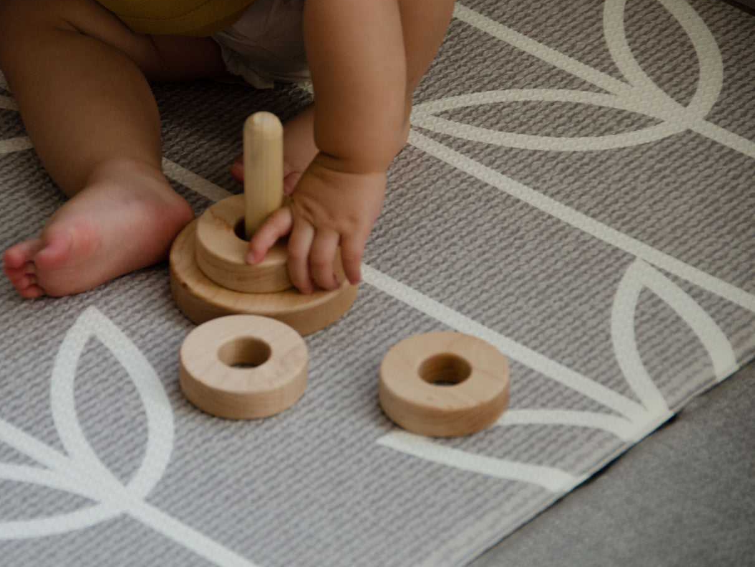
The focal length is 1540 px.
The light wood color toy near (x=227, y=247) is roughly 13.1 centimeters across.
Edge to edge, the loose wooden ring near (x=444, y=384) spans 8.2 centimeters.
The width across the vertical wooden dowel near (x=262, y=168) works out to 2.6 centimeters.
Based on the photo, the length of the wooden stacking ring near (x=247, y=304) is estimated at 12.2 centimeters.
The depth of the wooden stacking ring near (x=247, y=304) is 104.9 centimeters.
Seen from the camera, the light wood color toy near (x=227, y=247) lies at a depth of 105.1 centimeters.
